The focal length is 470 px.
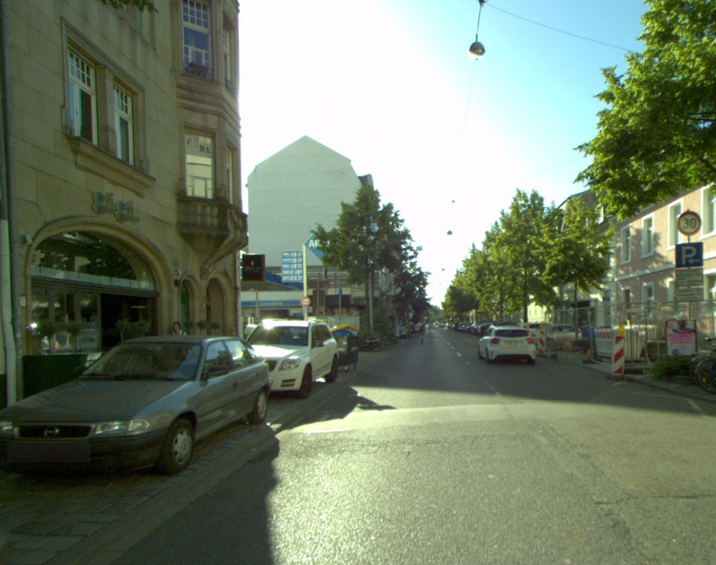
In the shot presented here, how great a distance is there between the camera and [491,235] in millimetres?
50292

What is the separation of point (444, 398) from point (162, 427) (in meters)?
6.72

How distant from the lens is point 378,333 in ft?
100

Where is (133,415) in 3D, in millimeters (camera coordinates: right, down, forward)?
(-2133, 1326, 4819)

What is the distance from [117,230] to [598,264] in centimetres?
1900

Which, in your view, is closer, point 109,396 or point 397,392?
point 109,396

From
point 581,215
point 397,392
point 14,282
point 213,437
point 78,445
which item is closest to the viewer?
point 78,445

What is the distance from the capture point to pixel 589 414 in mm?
7135

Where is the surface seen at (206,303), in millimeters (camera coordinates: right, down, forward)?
(-5289, 880, 18005)

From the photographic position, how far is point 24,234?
918 centimetres

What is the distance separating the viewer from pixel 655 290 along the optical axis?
23572 mm

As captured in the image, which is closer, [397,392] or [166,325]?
[397,392]

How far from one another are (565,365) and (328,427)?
1096 centimetres

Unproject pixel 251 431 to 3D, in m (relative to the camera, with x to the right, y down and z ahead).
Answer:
(-1.56, 2.31, 7.27)

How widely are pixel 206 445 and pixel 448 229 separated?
25.8 metres

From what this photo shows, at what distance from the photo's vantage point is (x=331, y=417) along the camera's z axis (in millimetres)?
8723

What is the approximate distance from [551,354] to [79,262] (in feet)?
56.9

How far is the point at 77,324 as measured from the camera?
28.6 feet

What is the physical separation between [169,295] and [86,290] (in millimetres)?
2863

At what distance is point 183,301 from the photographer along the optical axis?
1506cm

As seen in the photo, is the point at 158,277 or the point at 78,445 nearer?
the point at 78,445

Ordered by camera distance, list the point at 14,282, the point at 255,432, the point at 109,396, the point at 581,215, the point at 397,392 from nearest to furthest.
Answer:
the point at 109,396 → the point at 255,432 → the point at 14,282 → the point at 397,392 → the point at 581,215

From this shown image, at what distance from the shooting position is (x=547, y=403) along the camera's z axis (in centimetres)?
841
